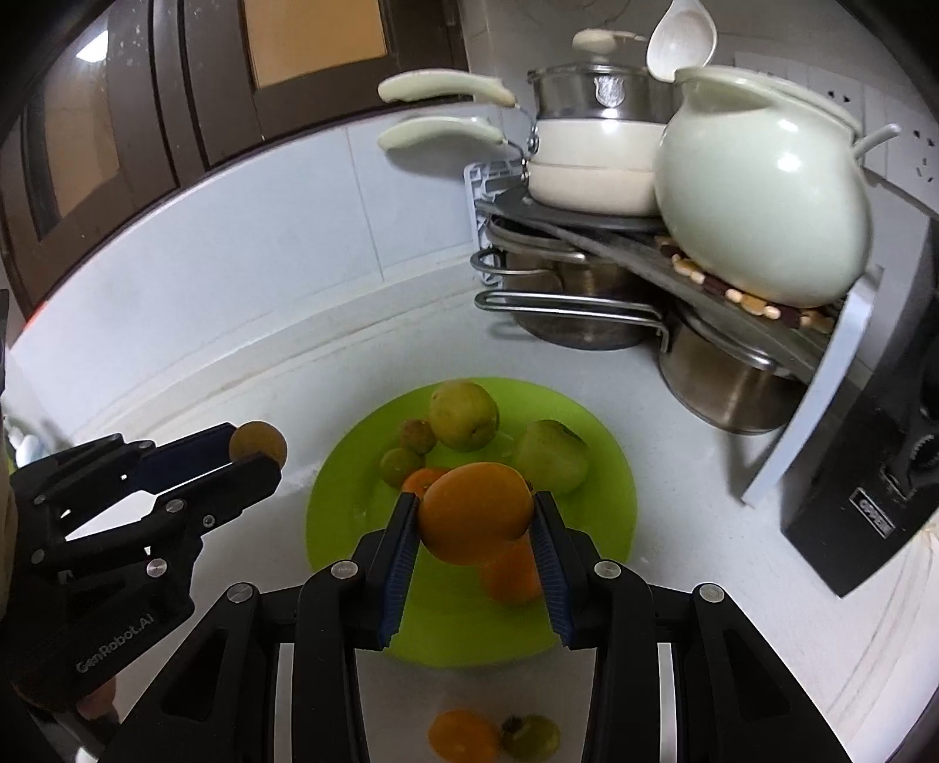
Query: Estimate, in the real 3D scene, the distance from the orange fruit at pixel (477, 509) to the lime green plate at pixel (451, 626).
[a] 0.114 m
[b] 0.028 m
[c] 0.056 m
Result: [a] 0.114 m
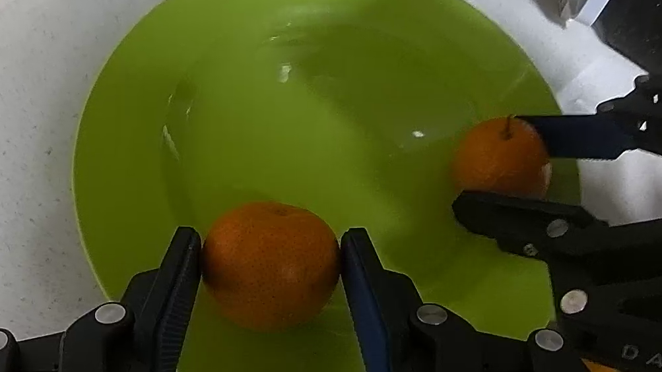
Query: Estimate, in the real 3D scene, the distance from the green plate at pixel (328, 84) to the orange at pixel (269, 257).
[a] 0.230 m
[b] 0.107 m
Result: [b] 0.107 m
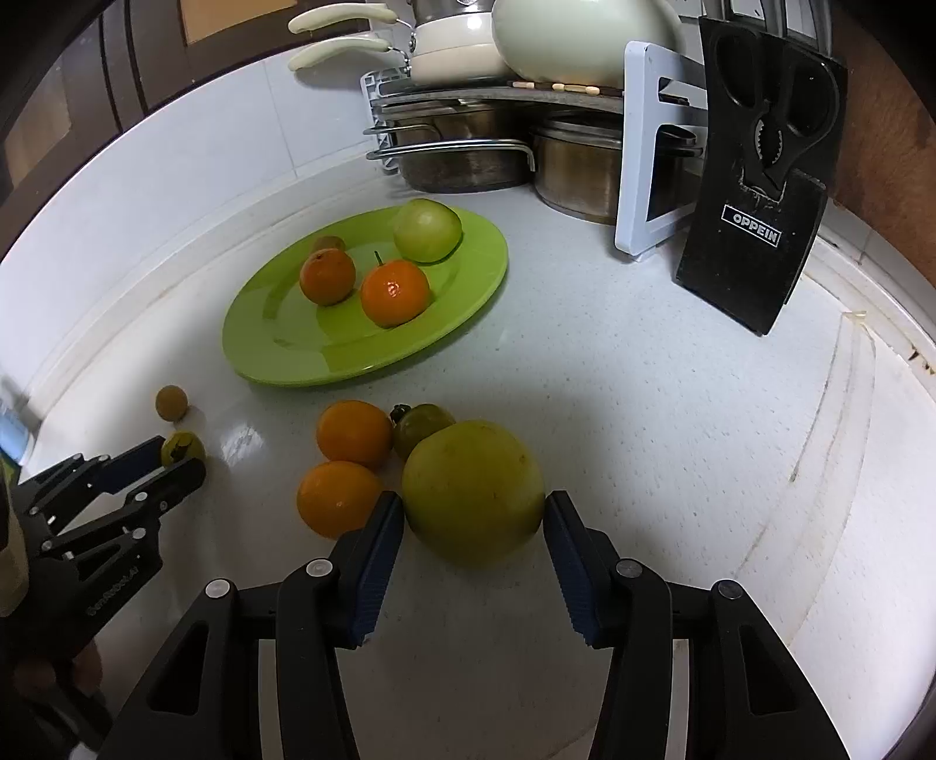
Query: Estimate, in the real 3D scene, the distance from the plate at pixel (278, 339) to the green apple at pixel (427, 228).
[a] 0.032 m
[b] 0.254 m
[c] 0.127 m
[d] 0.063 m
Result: [c] 0.127 m
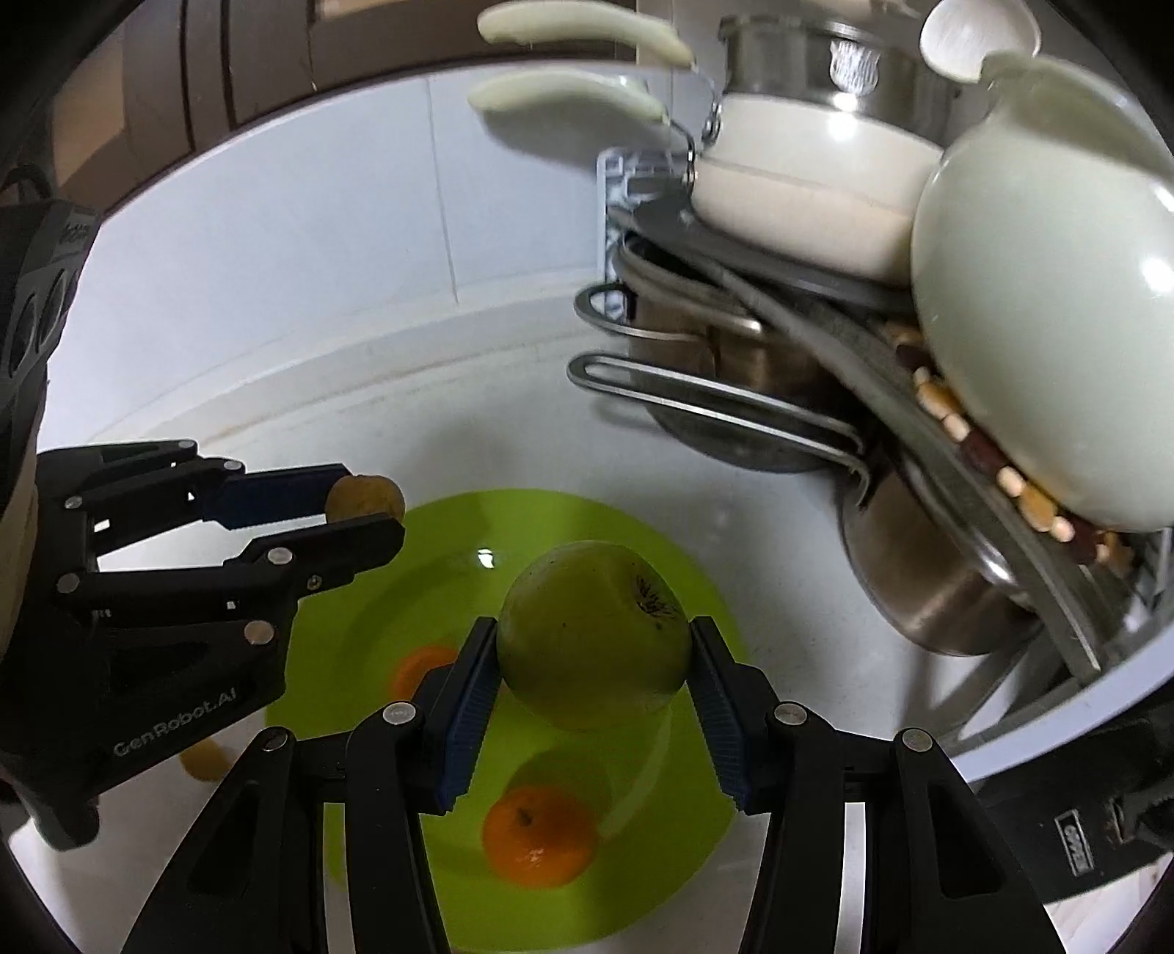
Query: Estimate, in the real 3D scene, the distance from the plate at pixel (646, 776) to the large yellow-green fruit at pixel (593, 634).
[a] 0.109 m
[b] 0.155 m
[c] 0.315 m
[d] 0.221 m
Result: [a] 0.109 m
